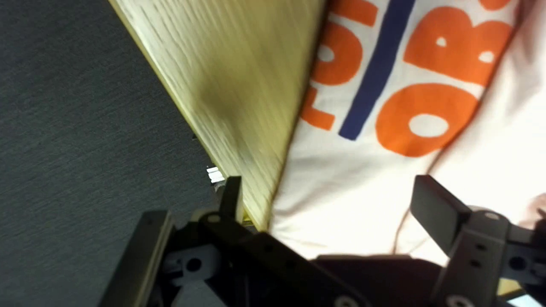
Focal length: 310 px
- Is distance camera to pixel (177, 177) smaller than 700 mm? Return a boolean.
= false
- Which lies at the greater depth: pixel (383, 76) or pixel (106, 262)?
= pixel (106, 262)
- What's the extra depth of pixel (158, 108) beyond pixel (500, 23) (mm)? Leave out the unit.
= 785
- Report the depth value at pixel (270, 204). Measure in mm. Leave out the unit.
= 207
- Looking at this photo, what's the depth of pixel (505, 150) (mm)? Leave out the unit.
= 198
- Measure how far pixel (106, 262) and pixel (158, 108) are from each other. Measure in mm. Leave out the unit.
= 724
